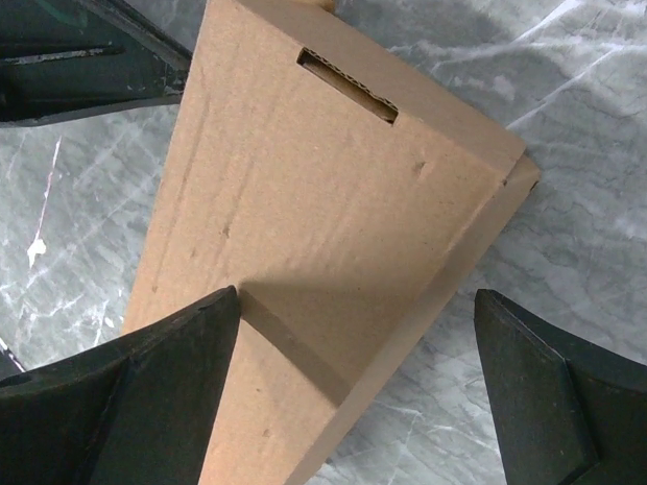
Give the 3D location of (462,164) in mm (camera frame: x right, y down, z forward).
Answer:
(33, -18, 103)

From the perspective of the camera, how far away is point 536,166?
0.138m

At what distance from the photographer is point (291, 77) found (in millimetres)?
119

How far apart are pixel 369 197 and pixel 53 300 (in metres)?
0.307

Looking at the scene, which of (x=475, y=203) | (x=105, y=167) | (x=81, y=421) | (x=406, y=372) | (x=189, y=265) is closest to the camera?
(x=81, y=421)

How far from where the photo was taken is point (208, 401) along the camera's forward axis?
0.125m

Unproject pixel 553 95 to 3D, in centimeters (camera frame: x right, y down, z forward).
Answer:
(7.2, -4.6, 13.4)

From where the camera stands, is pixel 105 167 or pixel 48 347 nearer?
pixel 105 167

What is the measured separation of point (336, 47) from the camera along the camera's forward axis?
12.8cm

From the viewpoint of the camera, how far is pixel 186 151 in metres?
0.147

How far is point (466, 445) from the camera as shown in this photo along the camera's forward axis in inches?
7.13

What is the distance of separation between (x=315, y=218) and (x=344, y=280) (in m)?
0.019

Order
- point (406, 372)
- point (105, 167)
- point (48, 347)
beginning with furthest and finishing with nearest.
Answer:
point (48, 347)
point (105, 167)
point (406, 372)

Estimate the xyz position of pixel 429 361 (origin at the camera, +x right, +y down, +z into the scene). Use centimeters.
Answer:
(4.3, 4.9, 18.2)

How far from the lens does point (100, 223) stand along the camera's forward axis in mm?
287

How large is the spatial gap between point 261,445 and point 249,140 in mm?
111

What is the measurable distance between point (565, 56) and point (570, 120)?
0.019m

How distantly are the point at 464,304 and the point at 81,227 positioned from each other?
0.245m

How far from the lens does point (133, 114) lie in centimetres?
24.6

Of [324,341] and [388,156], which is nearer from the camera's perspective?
[388,156]

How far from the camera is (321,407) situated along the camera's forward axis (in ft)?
0.489

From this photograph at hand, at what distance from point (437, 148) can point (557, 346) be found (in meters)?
0.051

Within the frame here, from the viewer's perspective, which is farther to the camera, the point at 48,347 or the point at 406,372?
the point at 48,347
